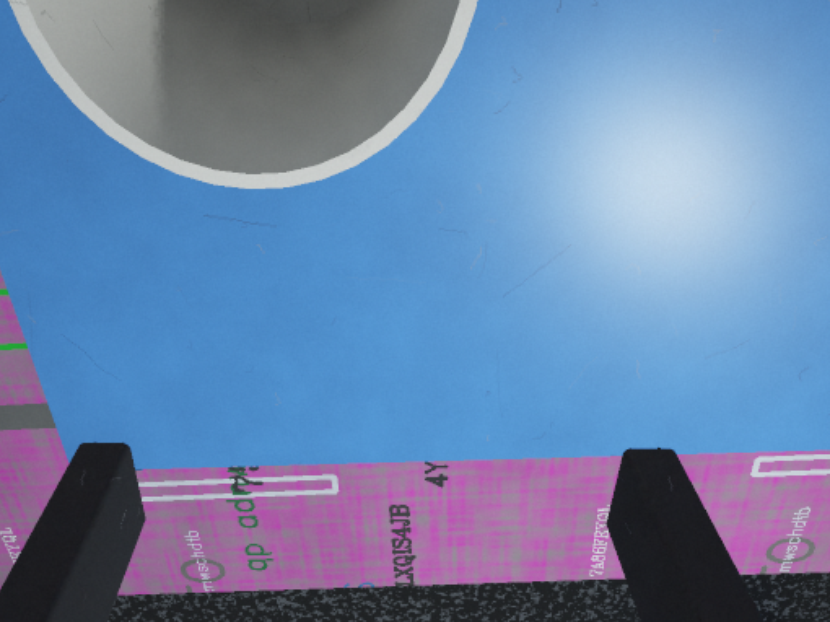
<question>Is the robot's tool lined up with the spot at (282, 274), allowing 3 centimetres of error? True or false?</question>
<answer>false</answer>
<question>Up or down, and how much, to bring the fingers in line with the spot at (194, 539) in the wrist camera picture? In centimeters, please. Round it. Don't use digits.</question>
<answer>nineteen centimetres down</answer>
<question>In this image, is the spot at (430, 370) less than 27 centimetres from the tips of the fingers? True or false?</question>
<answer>true</answer>
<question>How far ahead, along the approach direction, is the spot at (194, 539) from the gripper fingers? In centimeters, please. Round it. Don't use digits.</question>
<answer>seventeen centimetres</answer>
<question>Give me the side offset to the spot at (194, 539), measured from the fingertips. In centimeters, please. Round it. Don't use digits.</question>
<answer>nine centimetres left</answer>
